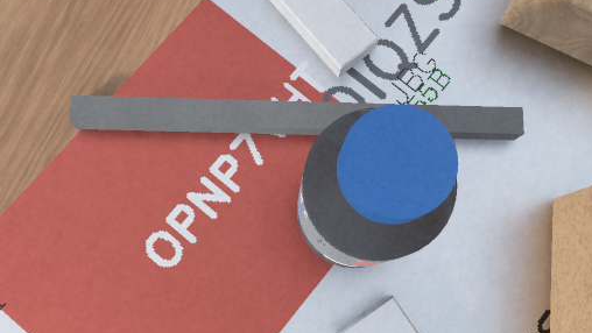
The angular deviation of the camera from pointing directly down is 12 degrees.
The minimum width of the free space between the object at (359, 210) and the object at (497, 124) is 0.009 meters.
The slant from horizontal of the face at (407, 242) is 62 degrees.
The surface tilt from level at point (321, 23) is 0 degrees.
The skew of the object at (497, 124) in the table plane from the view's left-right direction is 1 degree.
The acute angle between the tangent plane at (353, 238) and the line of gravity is 28 degrees.
